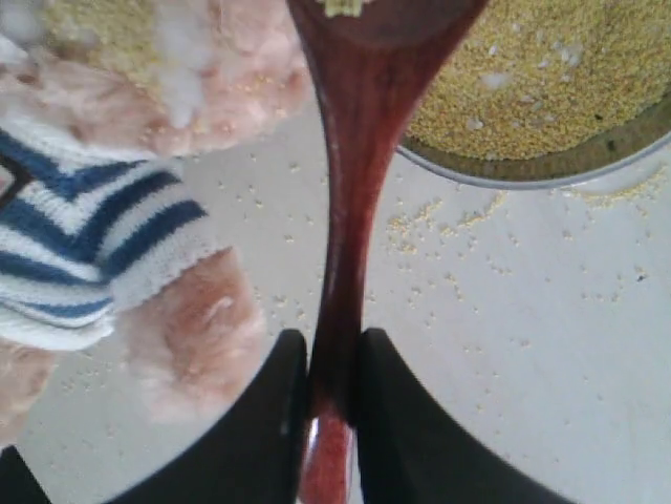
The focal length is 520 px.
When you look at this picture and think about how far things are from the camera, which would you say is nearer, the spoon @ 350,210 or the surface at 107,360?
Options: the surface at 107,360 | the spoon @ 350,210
the spoon @ 350,210
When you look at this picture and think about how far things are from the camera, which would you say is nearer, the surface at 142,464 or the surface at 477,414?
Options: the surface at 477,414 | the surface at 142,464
the surface at 477,414
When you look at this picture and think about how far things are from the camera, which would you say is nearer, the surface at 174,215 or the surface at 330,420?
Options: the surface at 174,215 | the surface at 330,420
the surface at 330,420
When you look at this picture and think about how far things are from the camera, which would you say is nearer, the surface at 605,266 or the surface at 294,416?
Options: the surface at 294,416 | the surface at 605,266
the surface at 294,416
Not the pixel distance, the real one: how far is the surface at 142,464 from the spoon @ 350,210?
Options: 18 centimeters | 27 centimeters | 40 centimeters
27 centimeters
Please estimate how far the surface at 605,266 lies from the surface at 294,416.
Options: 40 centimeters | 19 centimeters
19 centimeters
